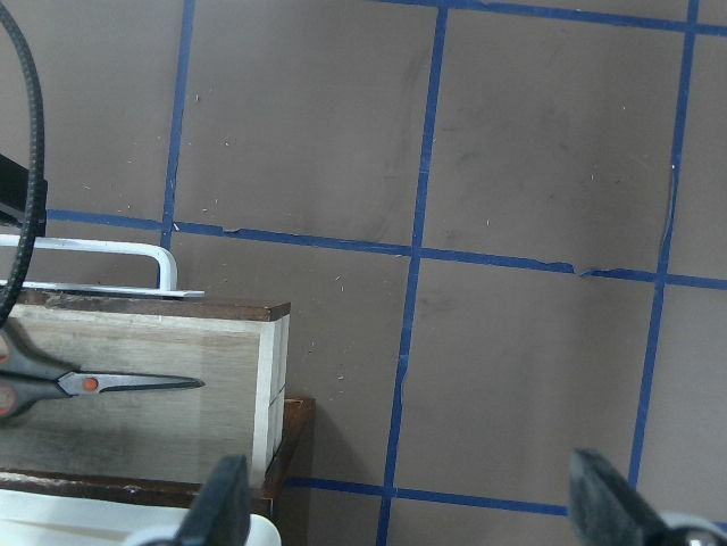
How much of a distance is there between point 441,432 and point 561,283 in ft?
0.613

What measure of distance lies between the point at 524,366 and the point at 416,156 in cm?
23.0

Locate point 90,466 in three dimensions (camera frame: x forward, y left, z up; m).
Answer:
(0.354, 0.185, -0.129)

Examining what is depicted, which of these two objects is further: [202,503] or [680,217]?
[680,217]

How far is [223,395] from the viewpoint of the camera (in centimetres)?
35.5

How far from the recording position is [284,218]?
51.2cm

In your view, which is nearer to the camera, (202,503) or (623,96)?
(202,503)

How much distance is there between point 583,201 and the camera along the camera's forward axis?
0.506 metres

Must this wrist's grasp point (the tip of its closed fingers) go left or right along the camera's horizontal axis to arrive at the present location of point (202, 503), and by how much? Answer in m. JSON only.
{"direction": "left", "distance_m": 0.049}

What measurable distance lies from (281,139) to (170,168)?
0.364 feet

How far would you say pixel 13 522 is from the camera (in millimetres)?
312

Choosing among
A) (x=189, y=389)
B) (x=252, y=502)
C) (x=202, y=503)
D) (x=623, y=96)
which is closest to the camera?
(x=202, y=503)

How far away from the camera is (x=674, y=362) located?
1.681 feet

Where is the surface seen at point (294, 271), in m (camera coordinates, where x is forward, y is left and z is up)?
(0.515, 0.068, 0.003)

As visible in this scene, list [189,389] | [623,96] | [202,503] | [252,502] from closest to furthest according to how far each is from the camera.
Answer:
[202,503] < [252,502] < [189,389] < [623,96]

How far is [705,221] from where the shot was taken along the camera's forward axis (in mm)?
505

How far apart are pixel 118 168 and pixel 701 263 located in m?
0.571

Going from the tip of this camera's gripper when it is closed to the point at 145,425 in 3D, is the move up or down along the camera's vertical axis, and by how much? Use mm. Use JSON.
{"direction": "down", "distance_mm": 44}

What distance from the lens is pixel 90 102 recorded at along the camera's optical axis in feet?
1.672

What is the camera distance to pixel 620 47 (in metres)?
0.498

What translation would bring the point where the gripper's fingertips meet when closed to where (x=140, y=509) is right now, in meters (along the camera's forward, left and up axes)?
(0.152, 0.146, -0.081)

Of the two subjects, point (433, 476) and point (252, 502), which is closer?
point (252, 502)

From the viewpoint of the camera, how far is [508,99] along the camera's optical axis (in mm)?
502

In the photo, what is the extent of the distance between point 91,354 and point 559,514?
1.484ft

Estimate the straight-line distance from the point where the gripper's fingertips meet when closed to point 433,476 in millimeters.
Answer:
392

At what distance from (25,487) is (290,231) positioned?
29.2 centimetres

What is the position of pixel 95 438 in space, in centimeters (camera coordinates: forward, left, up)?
(35.5, 18.1, -11.0)
